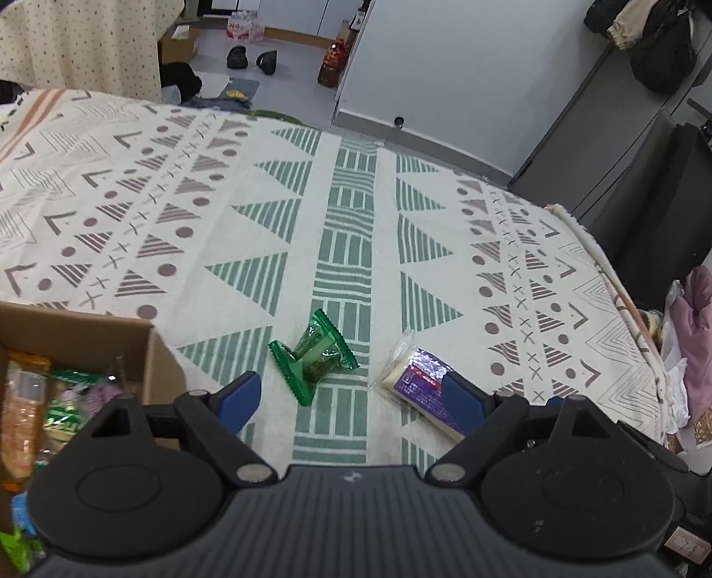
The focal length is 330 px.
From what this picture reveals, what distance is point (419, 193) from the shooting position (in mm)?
423

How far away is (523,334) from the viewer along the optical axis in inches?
13.53

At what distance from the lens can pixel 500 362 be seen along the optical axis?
0.309m

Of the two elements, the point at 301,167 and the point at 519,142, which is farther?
the point at 519,142

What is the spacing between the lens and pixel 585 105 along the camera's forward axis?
957 mm

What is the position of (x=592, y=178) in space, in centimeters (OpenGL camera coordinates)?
(90.8, 44.6, -94.5)

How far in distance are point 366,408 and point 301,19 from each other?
8.570ft

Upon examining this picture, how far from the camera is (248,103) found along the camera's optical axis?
124.6cm

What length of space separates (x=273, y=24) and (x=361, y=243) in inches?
98.51

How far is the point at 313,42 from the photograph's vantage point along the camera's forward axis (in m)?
1.881

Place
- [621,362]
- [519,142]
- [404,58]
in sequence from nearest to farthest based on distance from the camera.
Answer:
[621,362], [404,58], [519,142]

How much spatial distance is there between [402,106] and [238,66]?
3.146 feet

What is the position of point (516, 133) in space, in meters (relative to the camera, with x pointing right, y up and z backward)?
(0.767, 0.757, -1.266)

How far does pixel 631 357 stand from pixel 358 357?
39.8cm

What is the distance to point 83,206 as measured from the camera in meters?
0.273

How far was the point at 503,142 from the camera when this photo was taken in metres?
1.324

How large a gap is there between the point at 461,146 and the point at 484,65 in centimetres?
42.9

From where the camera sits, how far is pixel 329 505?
0.051m

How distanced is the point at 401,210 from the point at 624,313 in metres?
0.403

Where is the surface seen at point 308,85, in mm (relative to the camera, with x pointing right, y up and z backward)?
(-226, 1116, -1487)

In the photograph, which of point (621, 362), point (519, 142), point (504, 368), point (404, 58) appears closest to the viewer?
point (504, 368)

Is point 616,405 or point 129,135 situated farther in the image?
point 129,135

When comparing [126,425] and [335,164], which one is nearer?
[126,425]
